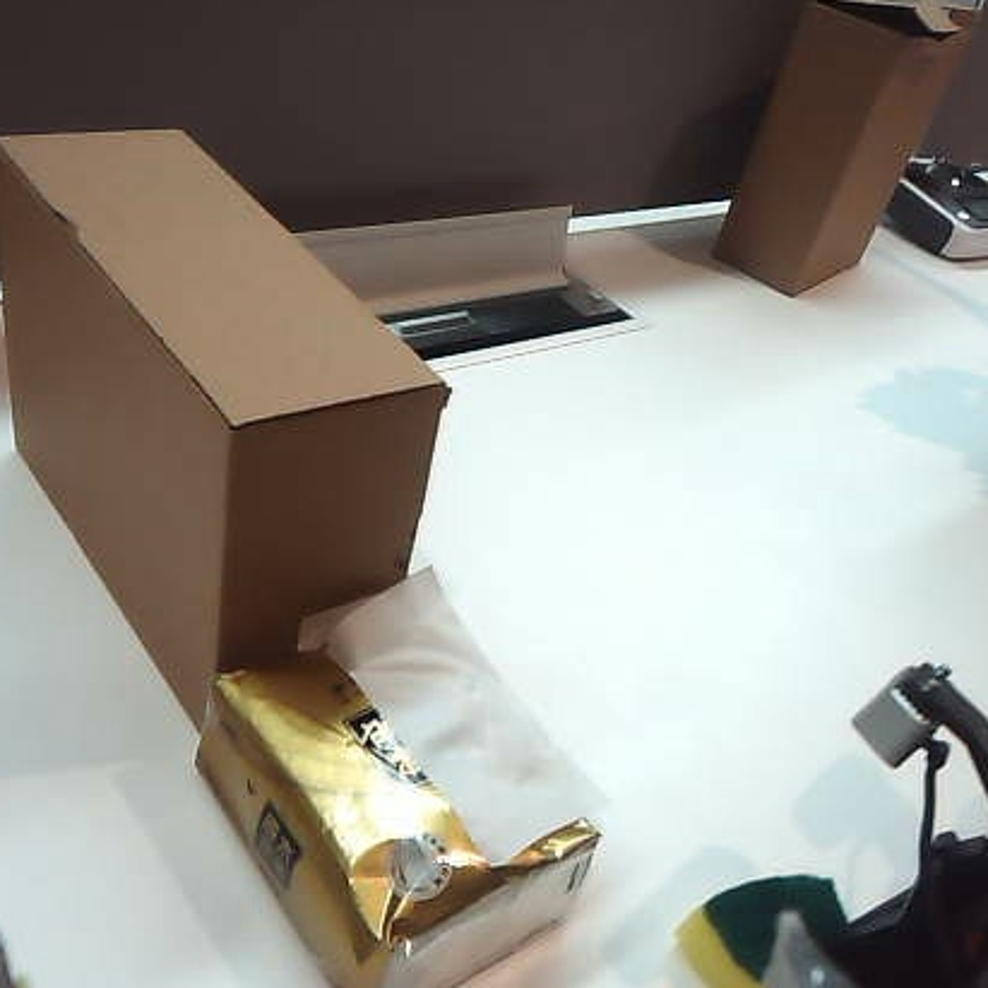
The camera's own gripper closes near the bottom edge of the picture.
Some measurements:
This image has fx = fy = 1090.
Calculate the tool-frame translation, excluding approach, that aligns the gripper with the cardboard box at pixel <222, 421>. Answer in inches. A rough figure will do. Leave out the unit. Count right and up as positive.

-3, -3

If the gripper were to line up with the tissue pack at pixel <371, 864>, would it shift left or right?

left

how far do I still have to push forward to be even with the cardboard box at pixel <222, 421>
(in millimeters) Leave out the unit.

276

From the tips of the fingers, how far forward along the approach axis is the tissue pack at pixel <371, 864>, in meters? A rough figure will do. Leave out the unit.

0.21

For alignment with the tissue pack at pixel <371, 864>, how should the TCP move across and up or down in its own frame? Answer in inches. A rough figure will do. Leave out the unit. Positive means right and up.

-1, -8

